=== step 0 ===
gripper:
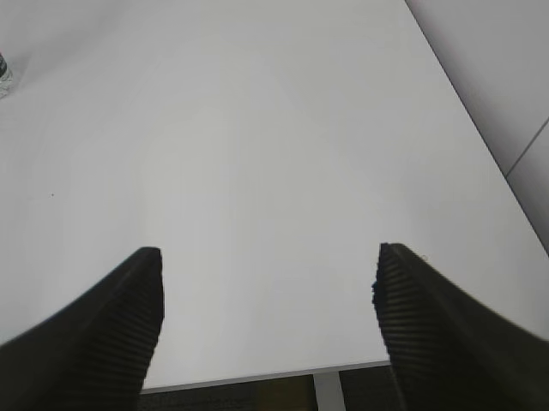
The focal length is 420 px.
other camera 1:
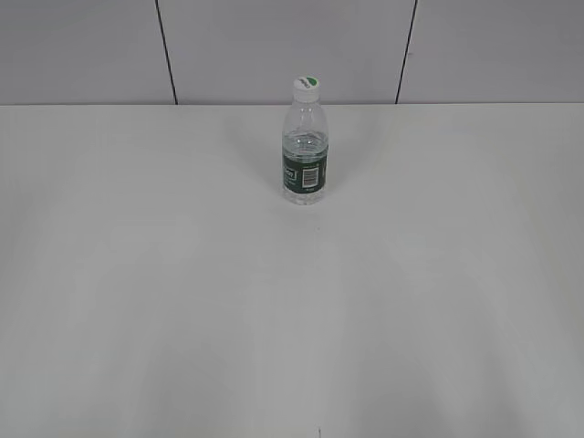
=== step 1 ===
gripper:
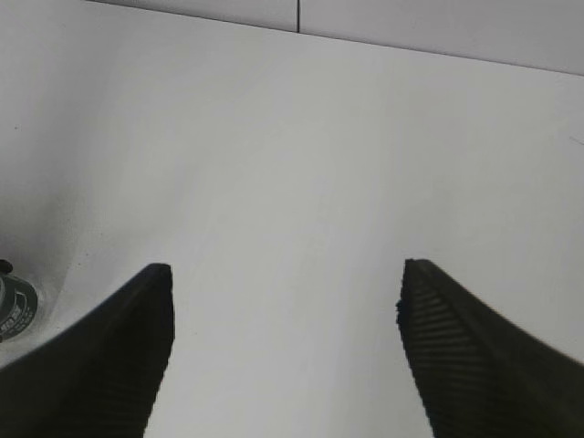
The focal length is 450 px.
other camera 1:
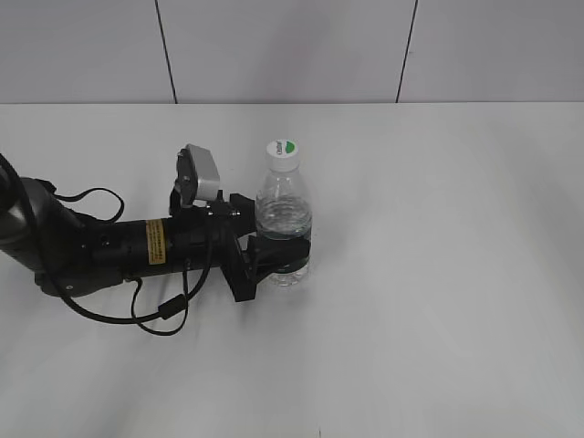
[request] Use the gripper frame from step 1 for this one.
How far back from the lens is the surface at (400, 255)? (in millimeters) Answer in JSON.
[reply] {"result_mm": 444}
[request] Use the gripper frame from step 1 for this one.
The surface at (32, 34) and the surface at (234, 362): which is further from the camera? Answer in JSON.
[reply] {"result": "surface at (32, 34)"}
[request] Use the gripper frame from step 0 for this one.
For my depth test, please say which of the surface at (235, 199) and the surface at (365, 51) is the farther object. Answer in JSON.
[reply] {"result": "surface at (365, 51)"}
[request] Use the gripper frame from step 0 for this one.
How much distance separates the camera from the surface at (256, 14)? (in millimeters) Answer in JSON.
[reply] {"result_mm": 626}
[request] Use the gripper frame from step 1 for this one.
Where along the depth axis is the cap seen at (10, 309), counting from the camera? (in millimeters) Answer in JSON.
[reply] {"result_mm": 374}
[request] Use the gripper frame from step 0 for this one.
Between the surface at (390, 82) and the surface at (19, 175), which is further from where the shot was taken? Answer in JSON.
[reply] {"result": "surface at (390, 82)"}
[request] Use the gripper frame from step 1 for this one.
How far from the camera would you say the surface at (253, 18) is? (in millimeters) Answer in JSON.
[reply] {"result_mm": 524}
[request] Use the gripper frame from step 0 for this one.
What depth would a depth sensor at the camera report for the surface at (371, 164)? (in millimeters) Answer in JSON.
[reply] {"result_mm": 457}
